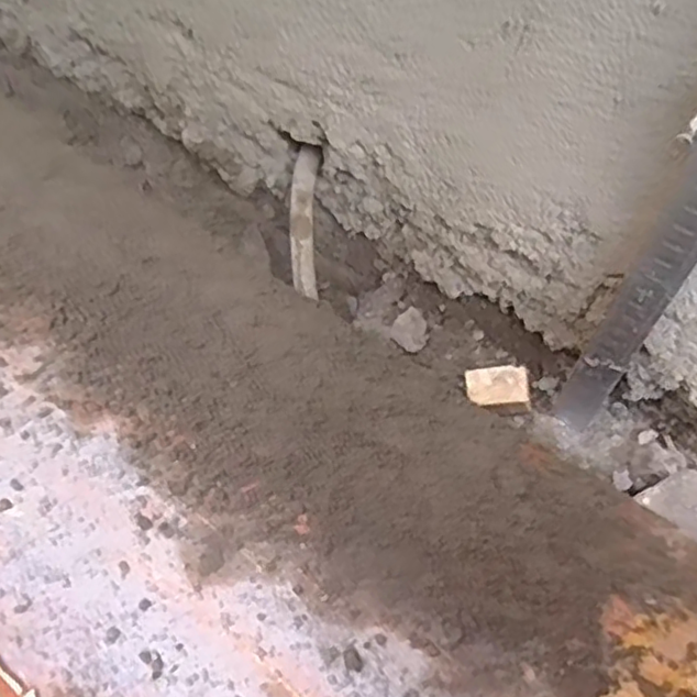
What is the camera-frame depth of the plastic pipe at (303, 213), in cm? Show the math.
Edges: (305, 144), (302, 296)
Real size parallel to the image plane: about 15.3 cm
Size in the image = sqrt((305 - 302)^2 + (296 - 144)^2) = 152 px
Focal length: about 680 px
Depth = focal length * real size / size in the image = 680 * 15.3 / 152 = 68.4 cm
